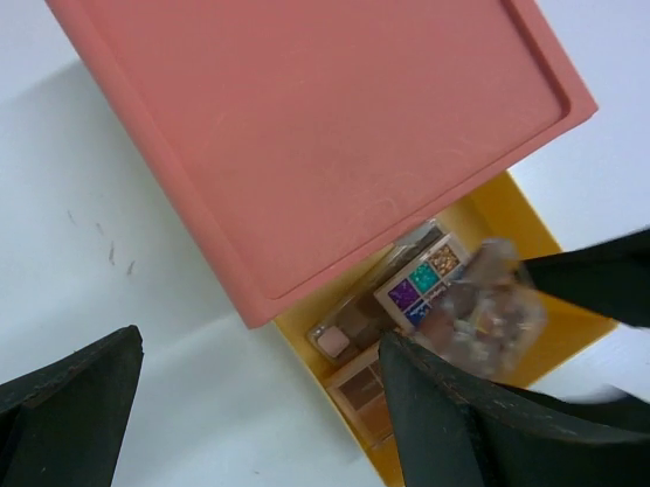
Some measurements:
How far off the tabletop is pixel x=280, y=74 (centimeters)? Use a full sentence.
Measured up from the tabletop, pixel x=280, y=74 is at 14.3 cm.
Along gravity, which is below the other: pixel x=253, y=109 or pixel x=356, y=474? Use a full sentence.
Of pixel x=253, y=109 and pixel x=356, y=474, pixel x=356, y=474 is lower.
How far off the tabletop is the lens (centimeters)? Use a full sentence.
The lens's height over the tabletop is 34.8 cm.
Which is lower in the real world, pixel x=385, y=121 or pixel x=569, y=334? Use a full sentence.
Of pixel x=385, y=121 and pixel x=569, y=334, pixel x=569, y=334 is lower.
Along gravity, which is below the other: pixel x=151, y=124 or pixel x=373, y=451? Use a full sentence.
The one that's lower is pixel x=373, y=451.
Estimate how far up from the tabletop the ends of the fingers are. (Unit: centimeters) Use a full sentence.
The tool tip's height over the tabletop is 19.9 cm.
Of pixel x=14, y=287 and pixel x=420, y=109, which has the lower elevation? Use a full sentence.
The one that's lower is pixel x=14, y=287.
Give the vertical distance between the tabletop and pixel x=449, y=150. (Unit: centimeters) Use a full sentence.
Measured up from the tabletop, pixel x=449, y=150 is at 14.2 cm.
